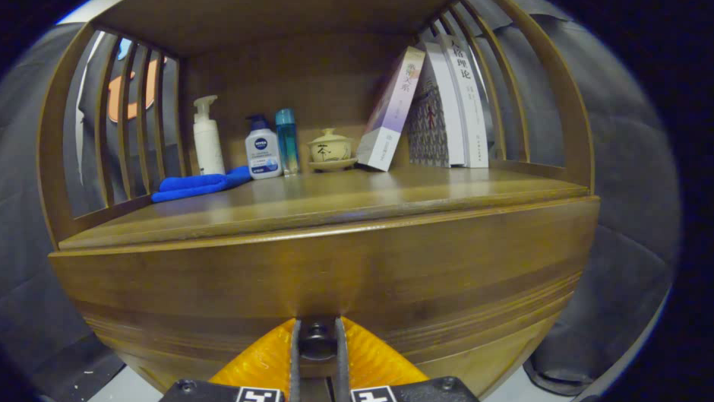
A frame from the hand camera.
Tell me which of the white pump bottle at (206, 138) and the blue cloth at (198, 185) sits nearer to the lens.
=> blue cloth
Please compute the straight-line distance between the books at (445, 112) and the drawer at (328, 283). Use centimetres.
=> 32.0
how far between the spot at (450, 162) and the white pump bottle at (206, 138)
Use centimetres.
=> 39.3
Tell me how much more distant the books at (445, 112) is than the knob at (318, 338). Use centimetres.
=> 21.3
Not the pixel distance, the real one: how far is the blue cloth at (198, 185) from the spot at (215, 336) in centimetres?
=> 25.8
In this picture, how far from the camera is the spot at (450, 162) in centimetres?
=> 33.7
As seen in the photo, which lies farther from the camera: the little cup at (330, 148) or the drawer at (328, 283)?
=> little cup
